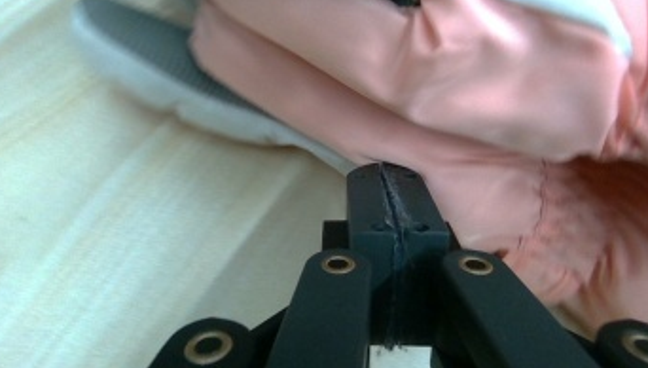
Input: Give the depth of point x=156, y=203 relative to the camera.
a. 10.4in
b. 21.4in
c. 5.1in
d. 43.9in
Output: c
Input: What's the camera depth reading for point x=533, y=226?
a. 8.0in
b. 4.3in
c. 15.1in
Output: b
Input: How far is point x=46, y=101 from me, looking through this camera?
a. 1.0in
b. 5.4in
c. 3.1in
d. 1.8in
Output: b
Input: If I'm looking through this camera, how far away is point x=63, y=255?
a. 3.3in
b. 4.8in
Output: b
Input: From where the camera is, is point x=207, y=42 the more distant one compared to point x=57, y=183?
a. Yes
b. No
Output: b
